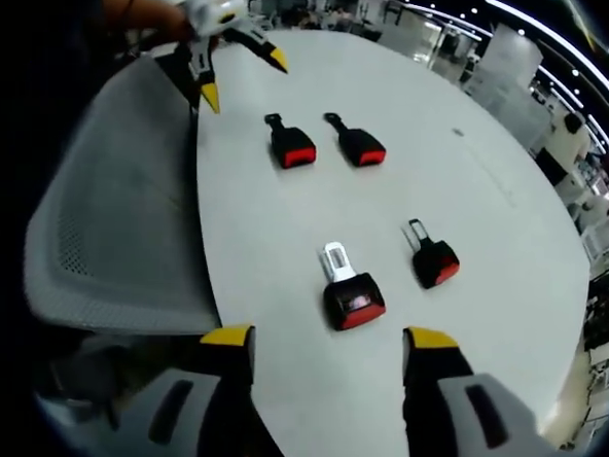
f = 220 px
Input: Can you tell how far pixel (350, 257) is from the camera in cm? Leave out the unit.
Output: 23.5
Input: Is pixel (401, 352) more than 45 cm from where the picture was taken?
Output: no
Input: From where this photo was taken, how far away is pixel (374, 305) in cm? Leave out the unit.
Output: 18.2
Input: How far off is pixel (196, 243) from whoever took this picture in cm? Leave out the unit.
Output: 25.6
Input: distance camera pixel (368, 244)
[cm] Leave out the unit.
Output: 24.4
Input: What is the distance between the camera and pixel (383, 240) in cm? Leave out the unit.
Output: 24.9
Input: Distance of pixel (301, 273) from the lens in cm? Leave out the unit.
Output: 22.2
